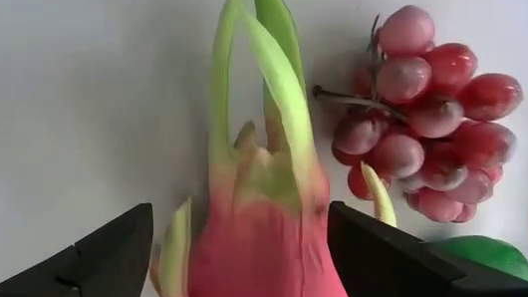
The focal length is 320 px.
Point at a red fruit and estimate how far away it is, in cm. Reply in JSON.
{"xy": [491, 97], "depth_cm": 11.9}
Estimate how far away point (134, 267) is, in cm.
8.7
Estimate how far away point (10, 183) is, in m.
0.138
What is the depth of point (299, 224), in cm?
10.3
